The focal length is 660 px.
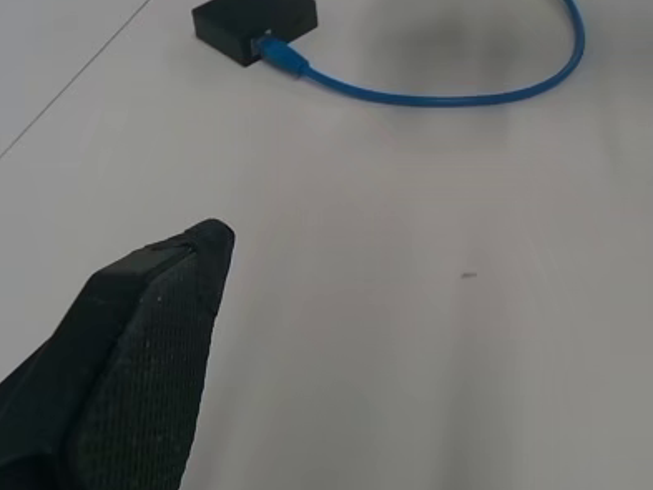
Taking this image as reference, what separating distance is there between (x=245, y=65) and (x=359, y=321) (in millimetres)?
167

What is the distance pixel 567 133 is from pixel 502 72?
5.4 cm

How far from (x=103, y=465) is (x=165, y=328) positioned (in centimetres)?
1.7

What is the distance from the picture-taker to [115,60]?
35.0 cm

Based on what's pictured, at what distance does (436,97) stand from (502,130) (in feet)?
0.122

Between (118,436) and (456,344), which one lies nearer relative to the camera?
(118,436)

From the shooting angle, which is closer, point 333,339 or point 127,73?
point 333,339

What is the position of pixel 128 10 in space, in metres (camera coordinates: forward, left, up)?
(0.378, 0.114, 0.136)

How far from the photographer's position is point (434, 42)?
349mm

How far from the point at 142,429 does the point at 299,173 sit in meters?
0.224

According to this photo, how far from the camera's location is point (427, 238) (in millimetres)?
264

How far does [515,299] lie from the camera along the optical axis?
0.245 metres

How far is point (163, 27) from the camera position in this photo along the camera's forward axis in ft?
1.205

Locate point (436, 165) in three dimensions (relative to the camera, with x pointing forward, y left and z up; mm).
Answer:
(290, -50, 36)

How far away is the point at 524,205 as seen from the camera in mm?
273

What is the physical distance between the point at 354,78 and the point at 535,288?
150mm

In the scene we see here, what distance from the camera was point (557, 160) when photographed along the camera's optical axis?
0.288 m

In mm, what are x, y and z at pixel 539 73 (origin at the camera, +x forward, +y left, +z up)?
(328, -112, 90)

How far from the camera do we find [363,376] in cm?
22.8

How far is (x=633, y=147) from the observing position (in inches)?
11.47

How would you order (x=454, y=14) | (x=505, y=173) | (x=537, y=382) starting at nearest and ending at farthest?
(x=537, y=382) < (x=505, y=173) < (x=454, y=14)

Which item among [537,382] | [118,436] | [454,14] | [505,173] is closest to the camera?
[118,436]
